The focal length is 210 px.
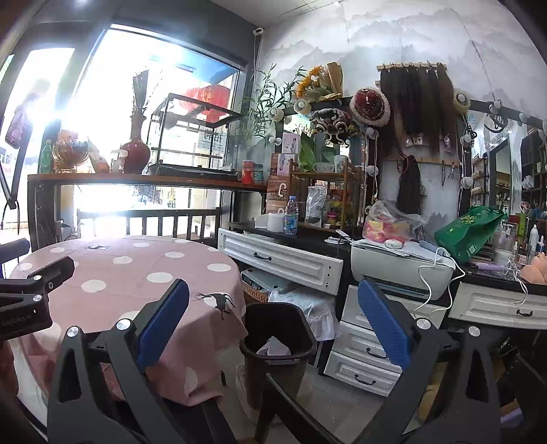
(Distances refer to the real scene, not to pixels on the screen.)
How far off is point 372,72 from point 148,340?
157.2 centimetres

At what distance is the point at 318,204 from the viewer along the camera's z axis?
1.121 meters

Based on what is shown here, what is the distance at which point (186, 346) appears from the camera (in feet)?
0.944

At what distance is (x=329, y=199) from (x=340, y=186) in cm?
10.9

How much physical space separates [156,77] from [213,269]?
136.5 cm

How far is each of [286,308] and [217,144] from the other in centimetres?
146.0

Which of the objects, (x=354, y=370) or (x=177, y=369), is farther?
(x=354, y=370)

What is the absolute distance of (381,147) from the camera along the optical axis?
100.5cm

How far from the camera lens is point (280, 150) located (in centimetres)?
148.3

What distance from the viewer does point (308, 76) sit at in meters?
1.178

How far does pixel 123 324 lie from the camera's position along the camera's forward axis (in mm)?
62

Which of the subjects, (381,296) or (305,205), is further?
(305,205)

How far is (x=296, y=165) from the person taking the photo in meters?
1.179

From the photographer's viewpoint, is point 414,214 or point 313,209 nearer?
point 414,214

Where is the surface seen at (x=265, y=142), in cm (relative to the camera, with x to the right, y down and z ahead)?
(-7.7, -64.2, 163.2)

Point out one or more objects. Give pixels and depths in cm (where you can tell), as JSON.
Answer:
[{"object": "water bottle", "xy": [291, 215]}, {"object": "green bag", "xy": [470, 232]}, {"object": "dark brown trash bin", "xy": [279, 336]}, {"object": "printer", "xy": [400, 270], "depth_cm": 62.2}]

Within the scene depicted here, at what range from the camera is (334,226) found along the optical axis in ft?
3.574

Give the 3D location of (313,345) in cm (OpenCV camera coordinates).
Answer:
(10.6, 33.9, 49.4)
